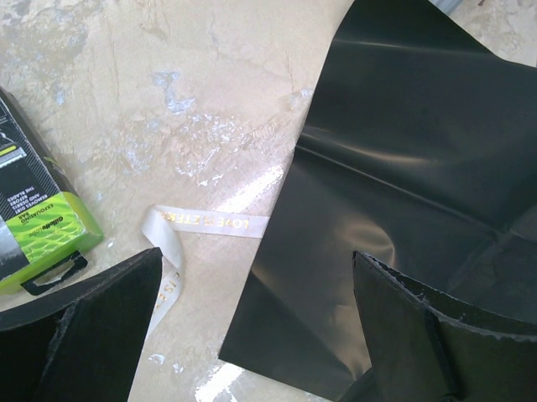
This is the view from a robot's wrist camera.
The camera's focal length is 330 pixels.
- Which lies nearer to the arm's fingertips, the green-and-black box @ (47, 225) or the black paper sheet @ (413, 173)?
- The green-and-black box.
- What's the left-right separation from the fingertips to the beige lettered ribbon @ (163, 221)?
- Left by 10.2 centimetres.
